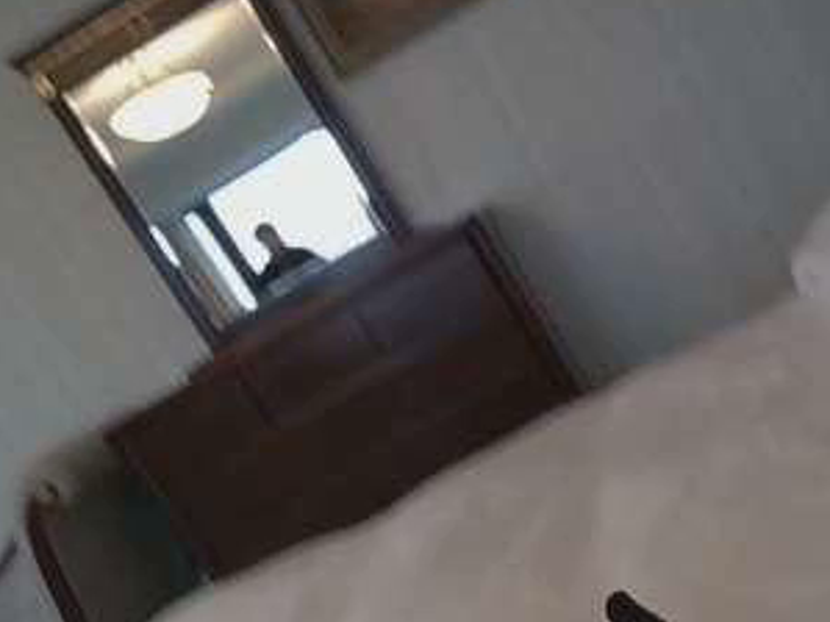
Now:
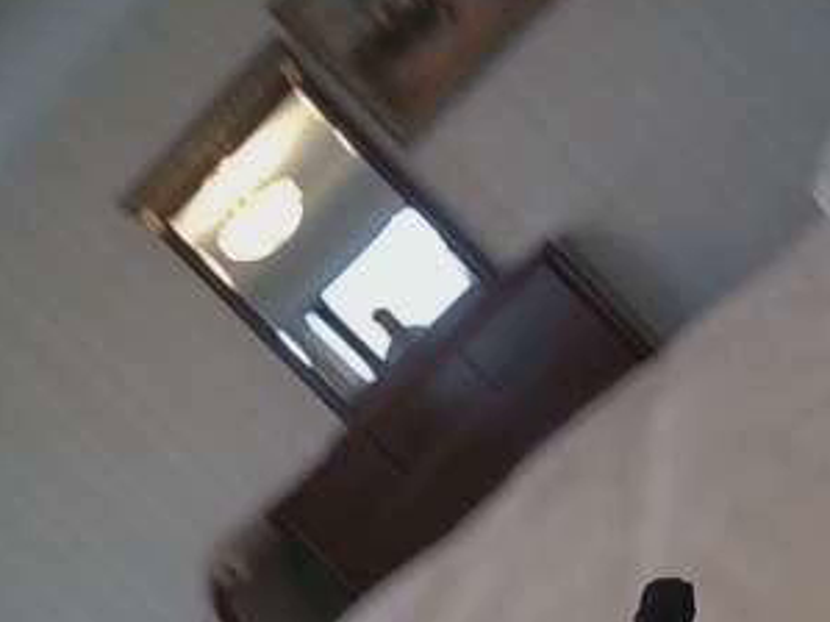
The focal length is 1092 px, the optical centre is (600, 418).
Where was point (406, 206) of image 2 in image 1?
[326, 134]
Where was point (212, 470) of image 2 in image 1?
[53, 369]
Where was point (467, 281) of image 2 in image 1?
[374, 230]
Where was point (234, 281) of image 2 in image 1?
[116, 163]
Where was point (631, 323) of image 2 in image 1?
[541, 320]
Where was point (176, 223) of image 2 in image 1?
[68, 92]
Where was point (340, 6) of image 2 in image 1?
out of view
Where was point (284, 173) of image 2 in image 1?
[198, 64]
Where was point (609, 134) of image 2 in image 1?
[558, 118]
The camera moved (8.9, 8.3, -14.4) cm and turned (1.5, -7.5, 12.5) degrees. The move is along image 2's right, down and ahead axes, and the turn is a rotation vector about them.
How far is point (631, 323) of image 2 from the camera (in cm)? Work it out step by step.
In image 1: (541, 320)
Lens distortion: small
Corrected for the turn = (541, 320) rotated by (-1.5, 7.5, -12.5) degrees = (666, 348)
Parallax in x = 666 - 631 = 35 px
Pixels from centre = 666 - 600 = 66 px
Depth = (focal length · move right - pixels from centre · move ahead) / parallax = (1092 · 8.9 - 66 · (-14.4)) / 35 = (9718.8 - (-950.4)) / 35 = 10669.2 / 35 = 304.8 cm
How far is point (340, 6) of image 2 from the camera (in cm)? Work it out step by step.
In image 1: out of view, so can't triangulate
Estimated depth ≈ 332.7 cm
